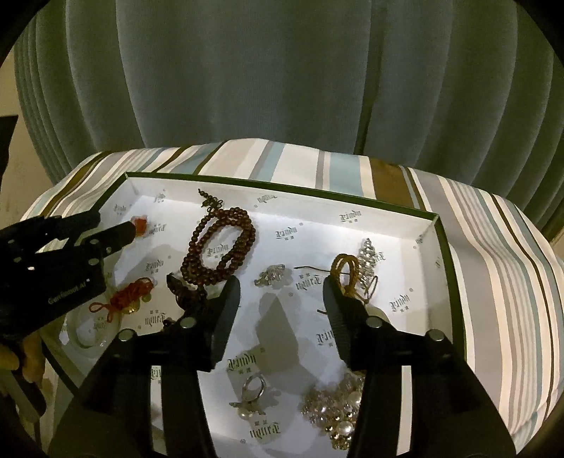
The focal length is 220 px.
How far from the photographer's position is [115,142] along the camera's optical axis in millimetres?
565

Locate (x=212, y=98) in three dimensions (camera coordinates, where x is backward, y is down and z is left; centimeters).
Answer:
(-45.3, -32.7, 17.8)

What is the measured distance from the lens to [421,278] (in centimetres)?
14.9

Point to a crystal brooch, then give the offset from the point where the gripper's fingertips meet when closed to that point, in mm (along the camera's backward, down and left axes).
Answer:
(368, 255), offset (-35, -14, -68)

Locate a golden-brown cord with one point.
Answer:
(344, 277)

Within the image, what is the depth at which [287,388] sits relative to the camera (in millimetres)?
104

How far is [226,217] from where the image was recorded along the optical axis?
0.184 meters

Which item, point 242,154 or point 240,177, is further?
point 242,154

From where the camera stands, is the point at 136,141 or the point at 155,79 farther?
the point at 136,141

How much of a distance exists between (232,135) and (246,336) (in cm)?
52.6

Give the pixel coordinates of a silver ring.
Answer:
(252,388)

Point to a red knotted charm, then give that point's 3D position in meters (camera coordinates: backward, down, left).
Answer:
(130, 294), at (-0.131, 0.051, 0.116)

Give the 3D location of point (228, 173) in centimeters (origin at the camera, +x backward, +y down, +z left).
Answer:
(-24.6, -6.5, 6.4)

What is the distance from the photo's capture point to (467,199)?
243 mm

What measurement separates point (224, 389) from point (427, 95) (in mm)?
601

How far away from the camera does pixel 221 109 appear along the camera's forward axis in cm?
47.3

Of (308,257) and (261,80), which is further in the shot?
(261,80)

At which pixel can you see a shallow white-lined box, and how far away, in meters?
[434,226], 0.150 meters

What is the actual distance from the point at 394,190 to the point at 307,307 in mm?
191

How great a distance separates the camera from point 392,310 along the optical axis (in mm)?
135

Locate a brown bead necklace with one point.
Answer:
(220, 243)

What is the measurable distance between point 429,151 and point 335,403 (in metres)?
0.639

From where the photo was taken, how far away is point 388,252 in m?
0.167
